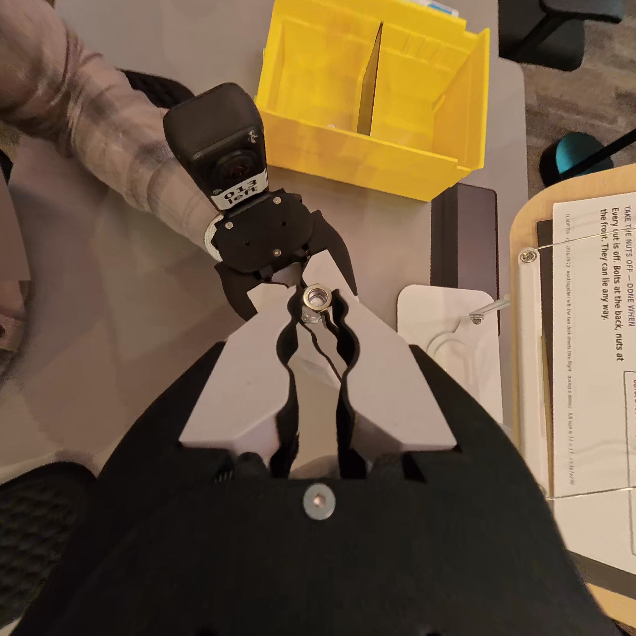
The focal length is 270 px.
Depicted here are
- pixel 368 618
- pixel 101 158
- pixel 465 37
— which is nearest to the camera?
pixel 368 618

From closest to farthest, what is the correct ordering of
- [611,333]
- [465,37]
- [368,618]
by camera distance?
[368,618], [611,333], [465,37]

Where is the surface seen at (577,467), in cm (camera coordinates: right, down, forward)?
(20.0, 11.5, 20.6)

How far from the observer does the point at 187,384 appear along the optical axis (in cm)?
7.8

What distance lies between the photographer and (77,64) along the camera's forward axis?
0.263 meters

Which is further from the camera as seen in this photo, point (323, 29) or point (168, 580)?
point (323, 29)

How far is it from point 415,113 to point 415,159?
0.188 m

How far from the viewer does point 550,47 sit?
34.08 inches

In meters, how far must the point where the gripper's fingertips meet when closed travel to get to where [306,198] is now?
0.294

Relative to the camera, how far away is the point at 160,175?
26.9cm

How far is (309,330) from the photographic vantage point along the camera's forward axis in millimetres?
178

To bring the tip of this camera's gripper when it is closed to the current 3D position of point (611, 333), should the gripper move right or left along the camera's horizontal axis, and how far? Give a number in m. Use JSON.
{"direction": "right", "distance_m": 0.229}

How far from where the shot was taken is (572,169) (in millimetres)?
1329

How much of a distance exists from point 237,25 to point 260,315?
55.3 centimetres

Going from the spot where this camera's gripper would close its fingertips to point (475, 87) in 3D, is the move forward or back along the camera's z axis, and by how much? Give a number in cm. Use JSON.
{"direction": "forward", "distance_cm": 21.3}

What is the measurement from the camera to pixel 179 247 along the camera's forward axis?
357 mm

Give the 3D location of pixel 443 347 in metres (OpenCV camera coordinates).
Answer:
(0.184, 0.044, 0.392)

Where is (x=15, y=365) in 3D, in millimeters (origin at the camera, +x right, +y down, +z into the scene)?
(-349, 55, 308)

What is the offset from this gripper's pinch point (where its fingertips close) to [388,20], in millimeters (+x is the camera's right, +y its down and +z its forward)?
(96, -389, 209)

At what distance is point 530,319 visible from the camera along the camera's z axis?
223 mm

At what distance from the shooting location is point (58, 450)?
30.5 cm

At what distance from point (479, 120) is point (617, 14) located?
0.891 m

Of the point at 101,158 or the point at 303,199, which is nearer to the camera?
the point at 101,158

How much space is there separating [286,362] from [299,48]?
52.3cm

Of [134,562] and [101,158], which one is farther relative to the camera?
[101,158]

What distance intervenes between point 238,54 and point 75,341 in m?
0.470

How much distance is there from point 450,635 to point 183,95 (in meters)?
0.525
